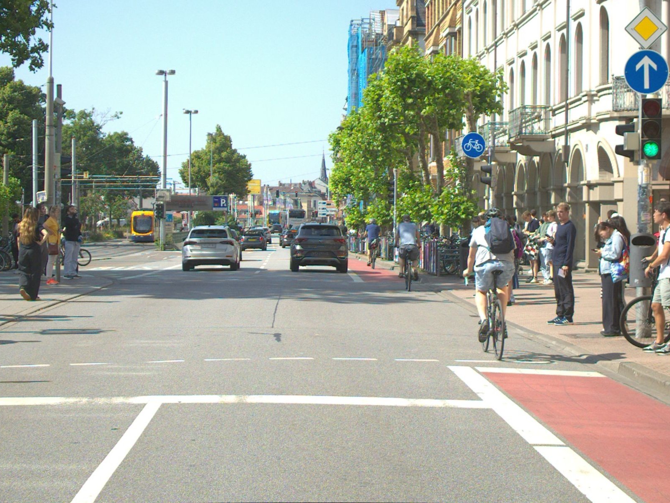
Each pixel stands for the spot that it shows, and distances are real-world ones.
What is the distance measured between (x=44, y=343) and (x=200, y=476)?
28.6ft

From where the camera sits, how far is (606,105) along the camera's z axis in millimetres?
42488

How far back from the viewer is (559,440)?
10222 mm

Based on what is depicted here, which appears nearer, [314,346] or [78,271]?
[314,346]

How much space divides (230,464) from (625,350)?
9.54 meters

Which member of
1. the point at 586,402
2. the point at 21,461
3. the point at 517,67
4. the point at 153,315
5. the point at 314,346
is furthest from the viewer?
the point at 517,67

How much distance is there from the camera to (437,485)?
8.33 meters

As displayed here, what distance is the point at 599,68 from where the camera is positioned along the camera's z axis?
42.9 metres

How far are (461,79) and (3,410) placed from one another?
3408cm

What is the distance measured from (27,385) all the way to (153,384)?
3.85 feet

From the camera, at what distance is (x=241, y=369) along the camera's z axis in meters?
14.1

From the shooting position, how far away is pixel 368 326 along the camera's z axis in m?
20.4

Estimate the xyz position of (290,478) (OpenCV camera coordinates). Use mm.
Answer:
(-260, 1329, 8478)

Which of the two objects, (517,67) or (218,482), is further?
(517,67)

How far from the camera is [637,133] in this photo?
3963 centimetres

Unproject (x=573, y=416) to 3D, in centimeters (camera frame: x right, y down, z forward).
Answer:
(191, 131, 1153)

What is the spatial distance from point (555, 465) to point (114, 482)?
284 cm

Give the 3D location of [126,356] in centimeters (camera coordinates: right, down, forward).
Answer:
(-225, 113, 1545)

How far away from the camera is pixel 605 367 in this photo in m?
15.9

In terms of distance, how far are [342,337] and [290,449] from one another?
867 cm

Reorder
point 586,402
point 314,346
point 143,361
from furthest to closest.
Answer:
point 314,346 → point 143,361 → point 586,402

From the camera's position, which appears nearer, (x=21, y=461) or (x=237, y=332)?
(x=21, y=461)

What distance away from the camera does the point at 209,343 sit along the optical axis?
17004 mm
